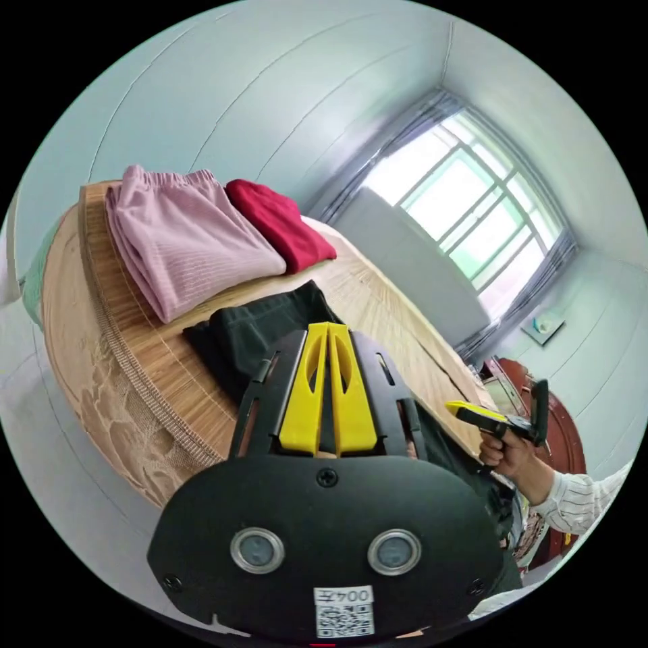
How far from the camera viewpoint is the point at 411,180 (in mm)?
2492

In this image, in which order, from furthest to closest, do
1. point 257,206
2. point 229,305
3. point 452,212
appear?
point 452,212, point 257,206, point 229,305

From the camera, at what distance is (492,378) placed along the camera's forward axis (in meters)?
2.179

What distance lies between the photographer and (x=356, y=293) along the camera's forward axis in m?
0.952

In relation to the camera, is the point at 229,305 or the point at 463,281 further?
the point at 463,281

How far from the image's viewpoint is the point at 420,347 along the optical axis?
1077 millimetres

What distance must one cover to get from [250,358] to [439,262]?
3470 mm

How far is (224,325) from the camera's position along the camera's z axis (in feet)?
0.811

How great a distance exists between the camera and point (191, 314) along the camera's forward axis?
11.04 inches

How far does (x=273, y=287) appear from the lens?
1.678 ft

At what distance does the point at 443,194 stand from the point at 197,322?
385.0 centimetres

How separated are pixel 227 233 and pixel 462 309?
12.181ft

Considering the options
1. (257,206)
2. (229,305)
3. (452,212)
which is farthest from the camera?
(452,212)

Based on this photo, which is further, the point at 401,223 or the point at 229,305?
the point at 401,223

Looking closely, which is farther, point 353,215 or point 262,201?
point 353,215

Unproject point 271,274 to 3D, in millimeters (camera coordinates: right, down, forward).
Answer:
(-150, -152, 495)

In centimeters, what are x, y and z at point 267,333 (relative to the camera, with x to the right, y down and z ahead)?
(-11.0, 0.6, 34.9)

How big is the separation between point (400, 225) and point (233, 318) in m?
3.397

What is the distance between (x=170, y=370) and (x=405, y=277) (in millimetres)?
3421

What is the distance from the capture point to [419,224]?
8.903ft

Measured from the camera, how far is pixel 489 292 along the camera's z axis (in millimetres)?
2718

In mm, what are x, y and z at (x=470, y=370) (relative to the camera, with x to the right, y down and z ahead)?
(2103, 593, 2285)

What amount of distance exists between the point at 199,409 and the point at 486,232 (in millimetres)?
4100
